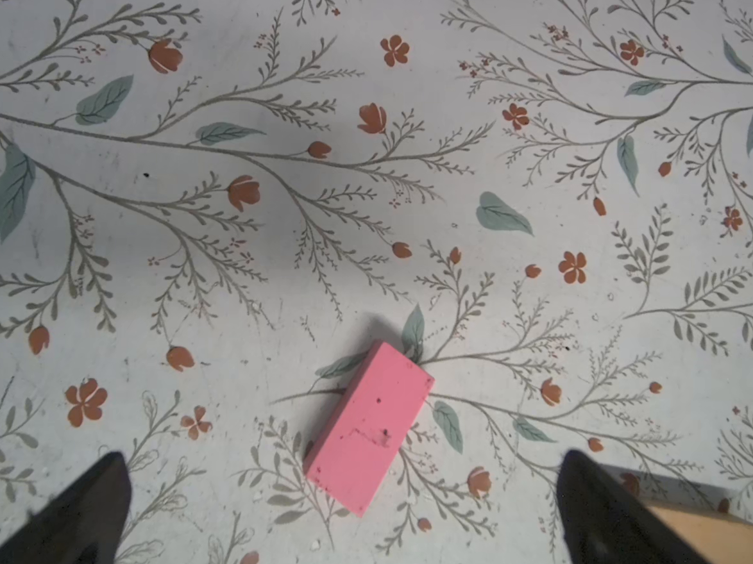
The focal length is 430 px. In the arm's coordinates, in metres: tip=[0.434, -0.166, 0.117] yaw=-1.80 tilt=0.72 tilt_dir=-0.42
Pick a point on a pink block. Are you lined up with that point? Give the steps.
Pink block: at (352, 456)
Where the gripper would land if lowered vertically: (302, 411)
Error right in the picture ~ 0.020 m
Error up in the picture ~ -0.015 m
Picture right, in the arm's axes = (cos(yaw), sin(yaw)) = (cos(-1.80), sin(-1.80)) = (-0.227, -0.974)
Picture up, in the arm's axes = (-sin(yaw), cos(yaw)) = (0.974, -0.227)
Move = error right * picture right + error up * picture up = 0.020 * (-0.227, -0.974) + (-0.015) * (0.974, -0.227) = (-0.019, -0.016) m
New position = tip + move = (0.434, -0.166) + (-0.019, -0.016) = (0.415, -0.182) m
Length of the move = sqrt((-0.019)**2 + (-0.016)**2) = 0.025 m
Lined up (within 0.02 m)? 0.025 >= 0.02, so no
